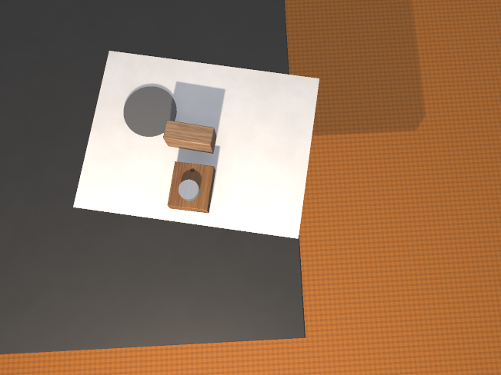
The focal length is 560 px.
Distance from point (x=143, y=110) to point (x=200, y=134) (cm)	13.7 cm
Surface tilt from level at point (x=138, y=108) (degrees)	0°
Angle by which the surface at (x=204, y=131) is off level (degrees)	0°
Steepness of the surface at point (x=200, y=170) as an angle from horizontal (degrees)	0°
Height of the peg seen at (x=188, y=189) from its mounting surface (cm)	1.4 cm
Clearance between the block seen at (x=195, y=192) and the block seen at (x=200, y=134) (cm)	3.0 cm
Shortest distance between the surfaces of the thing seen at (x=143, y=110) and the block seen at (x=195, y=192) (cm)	6.8 cm
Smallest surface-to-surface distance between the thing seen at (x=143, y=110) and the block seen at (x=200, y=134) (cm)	0.5 cm
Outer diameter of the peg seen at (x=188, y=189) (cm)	3.5 cm
